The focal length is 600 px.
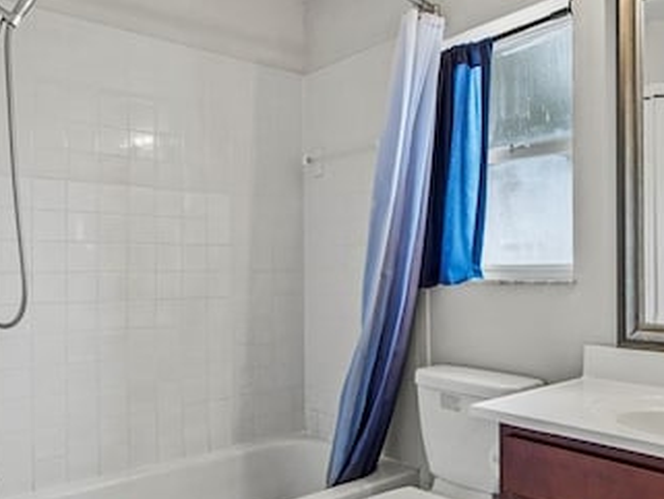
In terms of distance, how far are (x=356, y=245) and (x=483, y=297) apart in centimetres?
69

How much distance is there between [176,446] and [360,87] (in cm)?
168

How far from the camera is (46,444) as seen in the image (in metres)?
2.19

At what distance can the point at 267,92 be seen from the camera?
2810 mm

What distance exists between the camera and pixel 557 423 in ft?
4.21

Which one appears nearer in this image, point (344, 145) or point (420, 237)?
point (420, 237)

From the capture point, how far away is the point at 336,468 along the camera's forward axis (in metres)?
2.21

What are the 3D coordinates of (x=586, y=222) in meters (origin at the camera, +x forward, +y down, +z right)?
(1.81, -0.08, 0.79)

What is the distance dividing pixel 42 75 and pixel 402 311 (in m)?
1.53

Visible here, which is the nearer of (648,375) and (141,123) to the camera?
(648,375)

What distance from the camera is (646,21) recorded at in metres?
1.68

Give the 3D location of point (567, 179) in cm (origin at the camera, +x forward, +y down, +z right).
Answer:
(191, -23, 77)

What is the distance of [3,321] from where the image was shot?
2.13 metres

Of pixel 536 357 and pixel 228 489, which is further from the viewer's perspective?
pixel 228 489

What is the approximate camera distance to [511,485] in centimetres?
140

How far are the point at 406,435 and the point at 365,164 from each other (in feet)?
3.72

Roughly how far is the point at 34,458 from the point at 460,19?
86.1 inches

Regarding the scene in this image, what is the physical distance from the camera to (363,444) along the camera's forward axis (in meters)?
2.20

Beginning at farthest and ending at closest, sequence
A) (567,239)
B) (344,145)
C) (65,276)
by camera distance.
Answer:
(344,145) > (65,276) > (567,239)

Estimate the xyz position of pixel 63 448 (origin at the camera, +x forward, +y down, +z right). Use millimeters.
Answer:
(2216, 722, -965)

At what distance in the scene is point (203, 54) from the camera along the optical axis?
103 inches

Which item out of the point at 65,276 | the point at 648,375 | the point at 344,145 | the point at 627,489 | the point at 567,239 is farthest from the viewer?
the point at 344,145

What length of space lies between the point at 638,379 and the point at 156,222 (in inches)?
72.1
